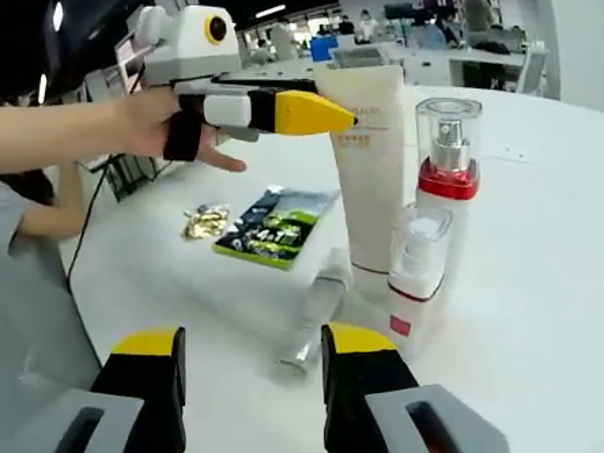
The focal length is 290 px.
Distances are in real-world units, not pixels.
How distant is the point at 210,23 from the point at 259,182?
32.6 cm

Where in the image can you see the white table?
(558, 282)

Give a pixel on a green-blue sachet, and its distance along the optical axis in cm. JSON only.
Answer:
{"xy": [274, 225], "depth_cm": 37.0}

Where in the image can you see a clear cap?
(448, 159)

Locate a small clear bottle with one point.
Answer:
[312,320]

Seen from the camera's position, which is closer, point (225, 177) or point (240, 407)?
point (240, 407)

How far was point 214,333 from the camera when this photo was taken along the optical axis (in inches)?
9.67

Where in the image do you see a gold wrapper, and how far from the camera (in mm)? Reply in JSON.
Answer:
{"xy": [204, 223], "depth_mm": 406}

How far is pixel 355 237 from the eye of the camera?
0.226 metres

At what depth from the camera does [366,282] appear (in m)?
0.243

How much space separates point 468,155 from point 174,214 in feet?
1.460

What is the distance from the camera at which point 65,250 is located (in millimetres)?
416

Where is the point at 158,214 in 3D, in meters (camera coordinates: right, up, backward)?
(-0.256, 0.019, -0.471)

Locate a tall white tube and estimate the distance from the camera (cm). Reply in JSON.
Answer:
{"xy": [372, 180], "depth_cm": 19.0}

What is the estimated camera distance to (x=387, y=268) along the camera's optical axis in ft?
0.736

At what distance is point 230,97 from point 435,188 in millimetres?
143

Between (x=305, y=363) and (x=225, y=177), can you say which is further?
(x=225, y=177)

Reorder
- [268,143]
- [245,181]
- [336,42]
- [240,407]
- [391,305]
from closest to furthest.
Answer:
[391,305] → [240,407] → [245,181] → [268,143] → [336,42]

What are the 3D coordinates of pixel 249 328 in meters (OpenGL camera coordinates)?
(-0.045, -0.094, -0.248)

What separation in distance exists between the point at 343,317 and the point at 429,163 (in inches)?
5.80

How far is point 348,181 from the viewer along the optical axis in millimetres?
201

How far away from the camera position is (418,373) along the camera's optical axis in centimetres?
18.4

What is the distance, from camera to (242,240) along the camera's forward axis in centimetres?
35.9
